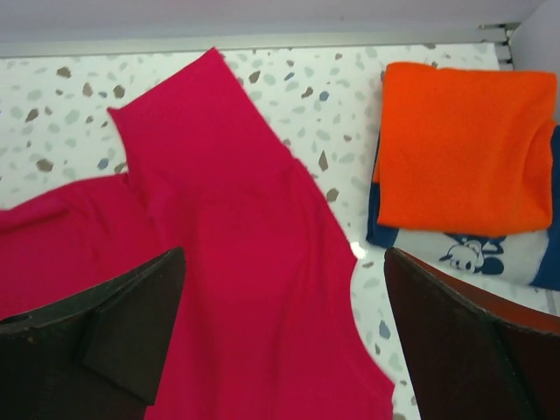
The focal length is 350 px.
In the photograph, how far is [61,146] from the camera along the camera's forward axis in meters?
0.425

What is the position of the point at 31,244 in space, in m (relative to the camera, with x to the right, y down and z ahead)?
(-0.301, 0.034, 0.399)

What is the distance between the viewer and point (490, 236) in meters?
0.389

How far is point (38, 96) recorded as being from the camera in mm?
436

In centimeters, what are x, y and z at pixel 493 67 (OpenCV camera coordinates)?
(28.8, -20.6, 47.6)

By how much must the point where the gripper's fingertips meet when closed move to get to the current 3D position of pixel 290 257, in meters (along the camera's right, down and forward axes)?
(0.006, 0.032, 0.260)

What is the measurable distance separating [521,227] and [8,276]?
0.587m

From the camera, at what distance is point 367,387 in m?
0.382

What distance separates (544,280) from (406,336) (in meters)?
0.377

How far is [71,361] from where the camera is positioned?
7.1 cm

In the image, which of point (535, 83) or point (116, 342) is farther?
point (535, 83)

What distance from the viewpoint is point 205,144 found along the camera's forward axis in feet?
1.416

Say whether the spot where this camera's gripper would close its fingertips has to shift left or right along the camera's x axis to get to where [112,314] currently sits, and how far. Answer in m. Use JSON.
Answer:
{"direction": "left", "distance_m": 0.043}

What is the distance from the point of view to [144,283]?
10.7 centimetres

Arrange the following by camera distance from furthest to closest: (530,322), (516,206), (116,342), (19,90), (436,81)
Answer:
(19,90), (436,81), (516,206), (116,342), (530,322)

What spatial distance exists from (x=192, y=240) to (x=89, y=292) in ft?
1.043

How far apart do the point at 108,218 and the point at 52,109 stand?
16.4cm

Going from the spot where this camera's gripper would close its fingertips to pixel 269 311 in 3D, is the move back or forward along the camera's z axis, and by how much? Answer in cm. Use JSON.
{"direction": "forward", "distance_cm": 24.7}

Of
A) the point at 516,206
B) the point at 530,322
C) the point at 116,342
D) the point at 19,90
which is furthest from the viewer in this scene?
the point at 19,90

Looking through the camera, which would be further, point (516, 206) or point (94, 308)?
point (516, 206)

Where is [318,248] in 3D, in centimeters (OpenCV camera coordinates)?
(3.8, 4.0, 41.3)

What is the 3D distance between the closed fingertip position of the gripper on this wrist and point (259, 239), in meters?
0.265

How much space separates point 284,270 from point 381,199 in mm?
138

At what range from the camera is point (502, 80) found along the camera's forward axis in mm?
393

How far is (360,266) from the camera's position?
1.362 ft

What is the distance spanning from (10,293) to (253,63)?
1.331 feet

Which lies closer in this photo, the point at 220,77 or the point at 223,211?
the point at 223,211
